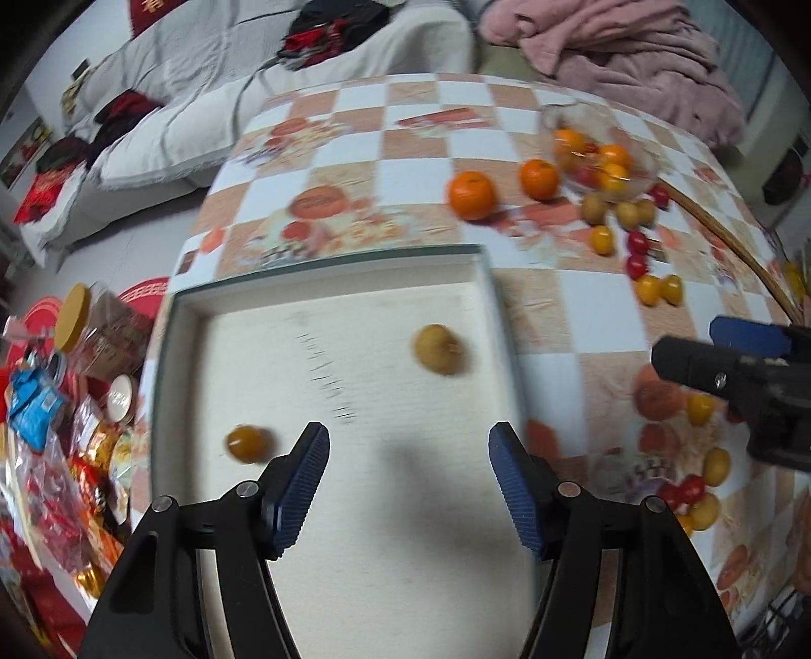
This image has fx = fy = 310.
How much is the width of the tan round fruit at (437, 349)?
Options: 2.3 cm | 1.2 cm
2.3 cm
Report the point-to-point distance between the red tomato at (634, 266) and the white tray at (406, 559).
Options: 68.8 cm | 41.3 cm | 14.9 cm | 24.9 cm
24.9 cm
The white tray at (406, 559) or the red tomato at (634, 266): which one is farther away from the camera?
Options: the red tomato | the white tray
the red tomato
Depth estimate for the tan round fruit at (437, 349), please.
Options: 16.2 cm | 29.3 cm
16.2 cm
